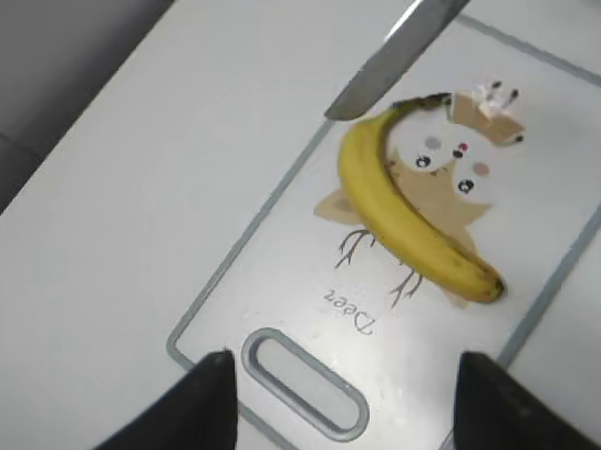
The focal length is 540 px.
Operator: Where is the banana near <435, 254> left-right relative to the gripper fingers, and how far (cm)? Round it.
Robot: right 7 cm
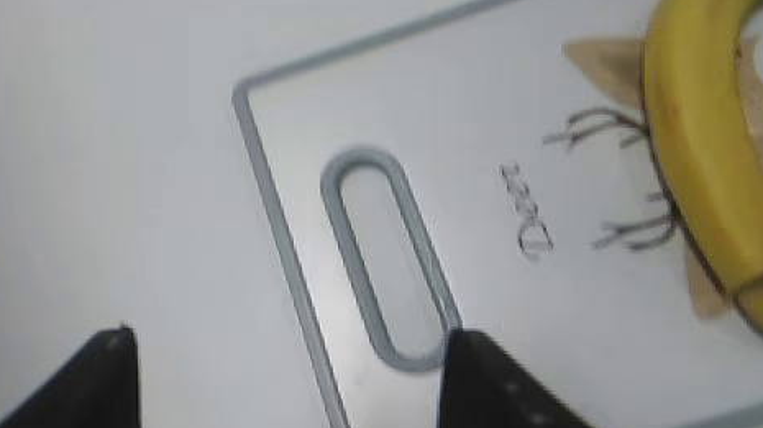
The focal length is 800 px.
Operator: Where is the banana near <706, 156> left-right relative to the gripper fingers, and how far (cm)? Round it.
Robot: right 17 cm
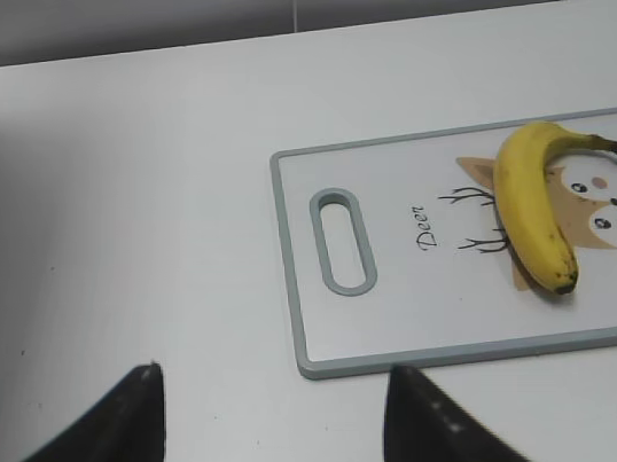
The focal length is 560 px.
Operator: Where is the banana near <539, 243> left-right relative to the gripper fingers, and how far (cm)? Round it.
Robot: right 18 cm
